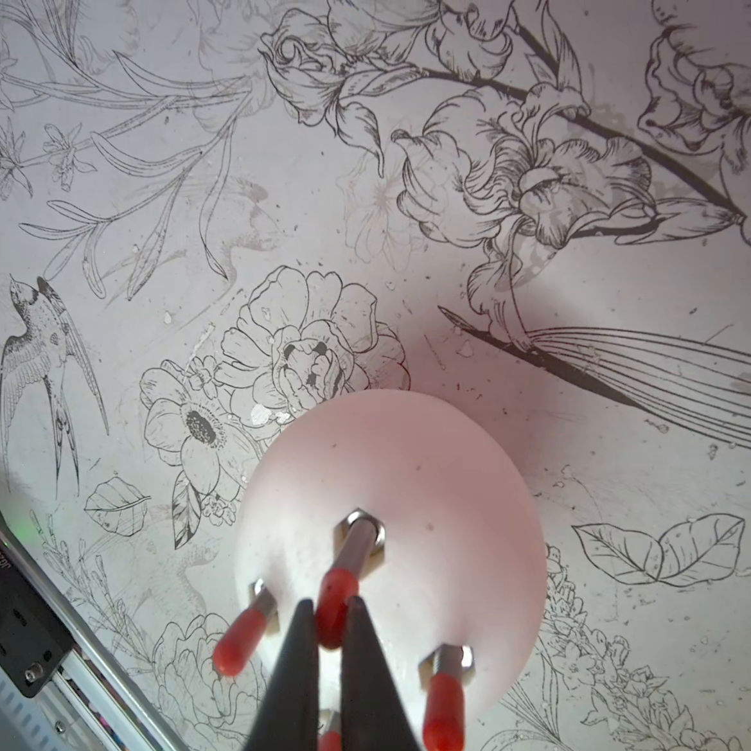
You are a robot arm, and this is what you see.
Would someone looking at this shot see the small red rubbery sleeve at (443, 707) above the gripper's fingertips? no
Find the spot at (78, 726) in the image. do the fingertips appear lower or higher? higher
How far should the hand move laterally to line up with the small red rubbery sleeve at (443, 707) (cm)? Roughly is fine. right 3
